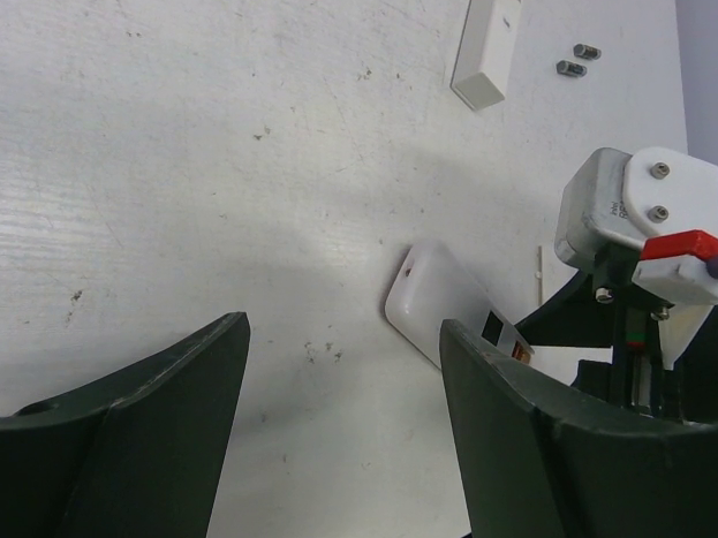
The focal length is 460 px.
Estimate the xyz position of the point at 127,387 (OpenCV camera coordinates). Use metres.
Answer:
(-0.044, 0.023, 0.085)

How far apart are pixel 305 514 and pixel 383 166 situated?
0.178 meters

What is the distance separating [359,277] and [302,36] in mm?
122

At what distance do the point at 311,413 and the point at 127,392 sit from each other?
0.442 feet

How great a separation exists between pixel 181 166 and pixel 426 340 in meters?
0.147

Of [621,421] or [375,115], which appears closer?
[621,421]

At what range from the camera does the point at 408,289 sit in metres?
0.236

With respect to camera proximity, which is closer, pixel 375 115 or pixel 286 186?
pixel 286 186

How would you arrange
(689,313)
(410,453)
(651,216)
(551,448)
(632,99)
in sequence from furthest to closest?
(632,99)
(410,453)
(689,313)
(651,216)
(551,448)

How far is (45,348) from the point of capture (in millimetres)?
144

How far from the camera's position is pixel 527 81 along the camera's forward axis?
36.4cm

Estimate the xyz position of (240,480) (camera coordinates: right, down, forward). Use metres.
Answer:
(-0.049, 0.087, 0.183)

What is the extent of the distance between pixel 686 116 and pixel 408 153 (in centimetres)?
65.0

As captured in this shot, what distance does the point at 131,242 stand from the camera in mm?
164

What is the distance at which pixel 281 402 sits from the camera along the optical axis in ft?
0.651

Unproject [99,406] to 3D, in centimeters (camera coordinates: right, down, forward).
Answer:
(-4.3, 2.3, 7.5)

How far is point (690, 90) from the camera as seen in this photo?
68.1 cm

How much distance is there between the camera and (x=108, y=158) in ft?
0.529

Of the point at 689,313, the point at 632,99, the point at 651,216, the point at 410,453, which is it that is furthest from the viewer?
the point at 632,99

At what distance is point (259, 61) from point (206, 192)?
6.9 cm

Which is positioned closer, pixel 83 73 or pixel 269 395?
pixel 83 73

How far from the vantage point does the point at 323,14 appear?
9.14 inches

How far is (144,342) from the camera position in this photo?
16.4cm
